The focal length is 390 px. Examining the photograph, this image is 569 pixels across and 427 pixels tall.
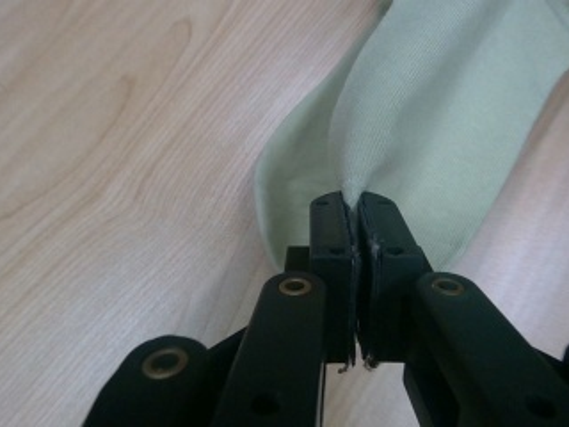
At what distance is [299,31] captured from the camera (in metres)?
0.196

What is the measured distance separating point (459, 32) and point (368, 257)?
0.117 meters

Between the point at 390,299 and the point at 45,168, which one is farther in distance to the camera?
the point at 45,168

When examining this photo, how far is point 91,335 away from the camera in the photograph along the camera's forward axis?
160 mm

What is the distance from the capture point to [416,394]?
72mm

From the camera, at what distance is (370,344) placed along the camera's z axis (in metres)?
0.082

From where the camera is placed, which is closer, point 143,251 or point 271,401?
point 271,401

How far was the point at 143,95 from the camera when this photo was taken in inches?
7.58

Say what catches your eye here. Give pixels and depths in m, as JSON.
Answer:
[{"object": "sock", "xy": [450, 107], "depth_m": 0.158}]

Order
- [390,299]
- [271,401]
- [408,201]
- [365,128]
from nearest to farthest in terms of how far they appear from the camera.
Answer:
1. [271,401]
2. [390,299]
3. [365,128]
4. [408,201]

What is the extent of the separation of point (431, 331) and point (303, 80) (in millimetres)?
150

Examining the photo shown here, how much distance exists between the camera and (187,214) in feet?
0.563

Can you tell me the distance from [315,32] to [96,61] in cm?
11.1

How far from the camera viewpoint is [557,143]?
0.165 meters

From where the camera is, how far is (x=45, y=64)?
0.668 feet

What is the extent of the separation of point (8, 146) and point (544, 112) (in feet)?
0.829

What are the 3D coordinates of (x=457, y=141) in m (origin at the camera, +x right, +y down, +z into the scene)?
(0.074, -0.031, 0.159)

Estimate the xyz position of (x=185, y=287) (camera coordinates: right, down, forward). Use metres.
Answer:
(-0.040, 0.030, 0.162)
